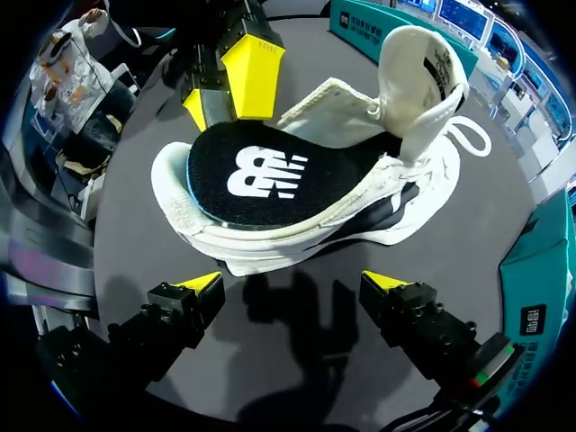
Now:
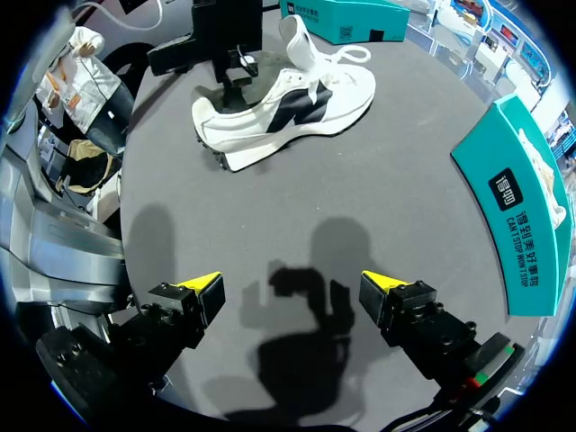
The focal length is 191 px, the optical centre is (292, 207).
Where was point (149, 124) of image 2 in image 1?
[141, 137]
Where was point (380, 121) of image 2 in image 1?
[447, 222]
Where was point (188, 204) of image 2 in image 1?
hidden
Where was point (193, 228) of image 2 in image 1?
hidden
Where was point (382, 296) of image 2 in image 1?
on the gripper
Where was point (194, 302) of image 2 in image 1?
on the gripper
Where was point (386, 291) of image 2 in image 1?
on the gripper
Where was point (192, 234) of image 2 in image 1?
hidden
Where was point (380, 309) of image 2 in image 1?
on the gripper
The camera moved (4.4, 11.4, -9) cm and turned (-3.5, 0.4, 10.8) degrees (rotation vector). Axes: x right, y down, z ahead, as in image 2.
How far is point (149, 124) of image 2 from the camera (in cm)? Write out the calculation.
Same point in image 1: (141, 137)
Lens distortion: too large to triangulate
Depth ~ 34.3 cm
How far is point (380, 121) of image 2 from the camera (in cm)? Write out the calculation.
Same point in image 1: (447, 222)
Lens distortion: too large to triangulate
Depth ~ 27.1 cm
